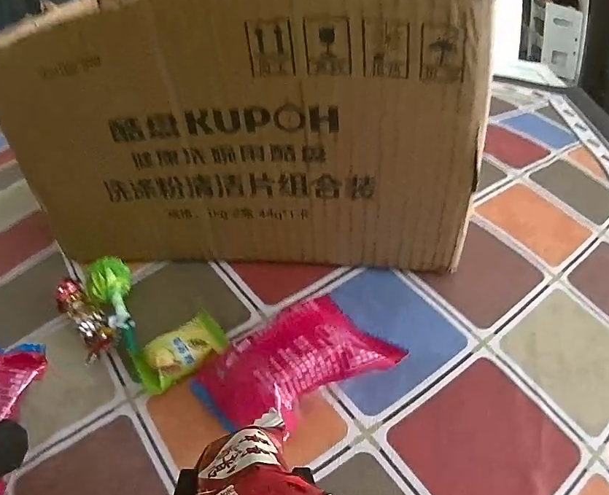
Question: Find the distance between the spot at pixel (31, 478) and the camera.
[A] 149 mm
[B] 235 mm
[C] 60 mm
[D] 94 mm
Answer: A

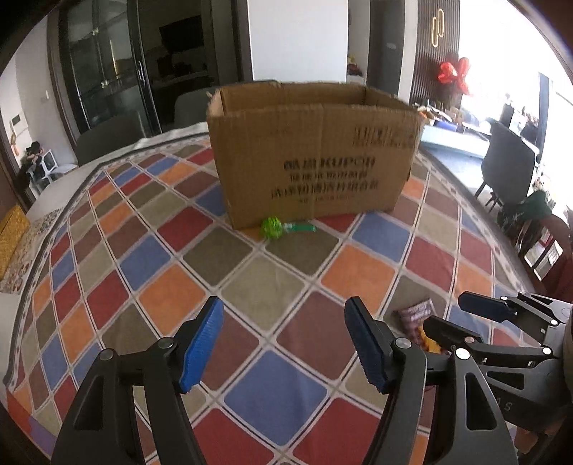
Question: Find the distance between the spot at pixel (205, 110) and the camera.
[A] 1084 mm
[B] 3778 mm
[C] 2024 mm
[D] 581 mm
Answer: D

